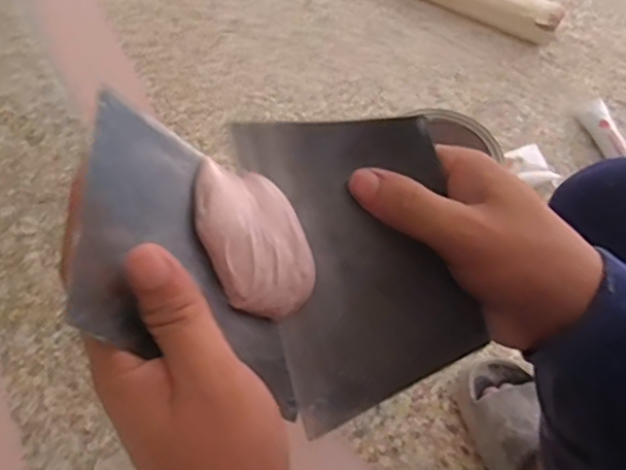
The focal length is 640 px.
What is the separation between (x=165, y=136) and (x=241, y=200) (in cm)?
4.2

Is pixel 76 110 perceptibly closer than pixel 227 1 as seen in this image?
Yes

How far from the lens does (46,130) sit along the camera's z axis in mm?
1146

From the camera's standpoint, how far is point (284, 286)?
27.5 centimetres

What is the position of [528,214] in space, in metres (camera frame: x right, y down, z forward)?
(0.095, -0.009, 0.284)

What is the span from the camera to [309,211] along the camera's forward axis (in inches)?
11.89

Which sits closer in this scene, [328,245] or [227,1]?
[328,245]

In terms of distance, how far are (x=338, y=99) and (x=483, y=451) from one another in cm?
65.1

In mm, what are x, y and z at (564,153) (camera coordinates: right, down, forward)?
(424, -138, 1087)

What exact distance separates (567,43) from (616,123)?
202mm

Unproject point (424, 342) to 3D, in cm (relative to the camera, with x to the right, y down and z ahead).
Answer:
(5.3, 5.1, 30.5)

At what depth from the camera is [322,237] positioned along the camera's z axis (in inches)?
11.90

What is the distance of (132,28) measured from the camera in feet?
4.20

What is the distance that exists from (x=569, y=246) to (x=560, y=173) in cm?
81.1

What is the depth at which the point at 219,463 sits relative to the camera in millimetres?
222

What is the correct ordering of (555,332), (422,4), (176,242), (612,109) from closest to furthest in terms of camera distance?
(176,242)
(555,332)
(612,109)
(422,4)

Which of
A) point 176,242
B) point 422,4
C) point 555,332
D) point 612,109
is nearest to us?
point 176,242

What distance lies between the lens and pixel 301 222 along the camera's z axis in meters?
0.30

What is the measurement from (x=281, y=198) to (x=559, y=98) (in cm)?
101.1

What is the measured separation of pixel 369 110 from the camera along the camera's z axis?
114.0 centimetres

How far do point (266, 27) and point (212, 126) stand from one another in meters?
0.27

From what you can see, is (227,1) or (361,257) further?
(227,1)

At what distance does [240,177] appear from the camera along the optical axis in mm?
296
